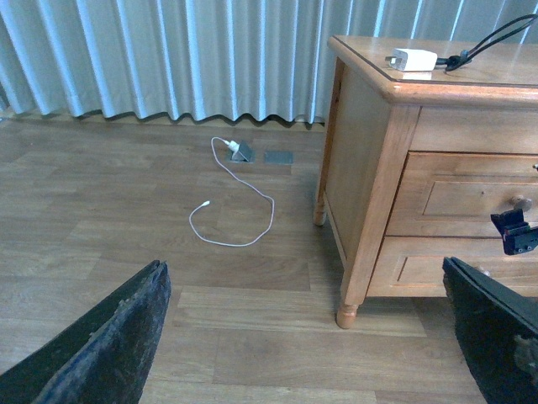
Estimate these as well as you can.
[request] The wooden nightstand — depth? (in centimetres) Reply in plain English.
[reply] Looking through the camera, the wooden nightstand is about 51.4 cm away.
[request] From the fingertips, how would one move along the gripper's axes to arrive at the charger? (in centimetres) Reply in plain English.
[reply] To land the fingertips on the charger, translate the gripper 18.0 cm right, 1.7 cm up and 39.7 cm forward.
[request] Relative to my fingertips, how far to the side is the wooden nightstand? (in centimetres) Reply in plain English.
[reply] Centering the tool tip on the wooden nightstand calls for a sideways translation of 14.8 cm right.
